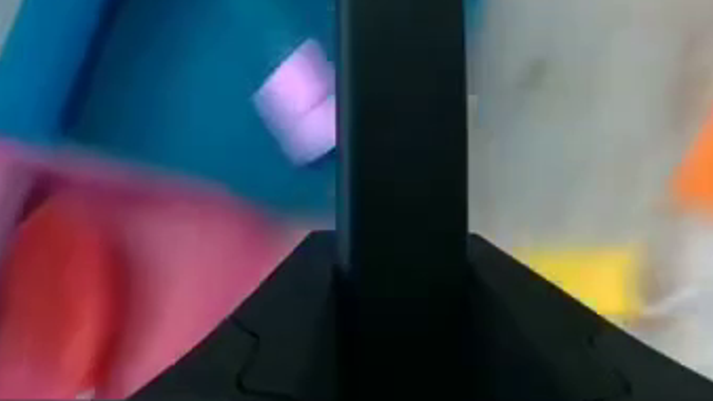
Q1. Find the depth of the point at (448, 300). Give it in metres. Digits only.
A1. 0.085

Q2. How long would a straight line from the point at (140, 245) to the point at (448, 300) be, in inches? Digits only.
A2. 13.0

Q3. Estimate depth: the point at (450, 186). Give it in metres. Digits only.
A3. 0.084

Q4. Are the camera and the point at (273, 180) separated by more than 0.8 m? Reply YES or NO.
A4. NO

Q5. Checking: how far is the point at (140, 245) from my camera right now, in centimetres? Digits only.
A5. 38.7

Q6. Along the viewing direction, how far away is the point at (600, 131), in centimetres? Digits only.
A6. 31.3

